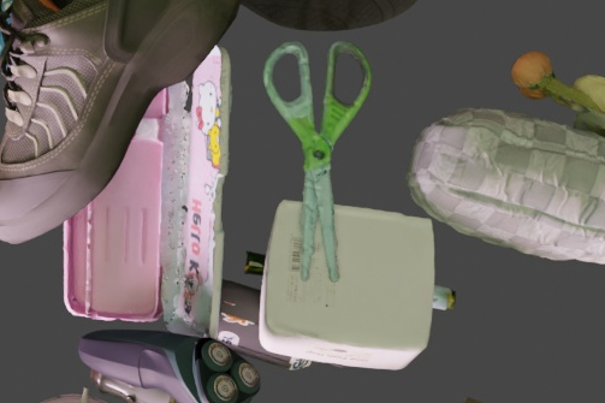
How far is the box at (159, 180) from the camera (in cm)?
75.6
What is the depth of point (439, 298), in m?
0.761
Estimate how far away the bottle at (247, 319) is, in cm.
76.7
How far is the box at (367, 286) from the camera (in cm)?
73.7
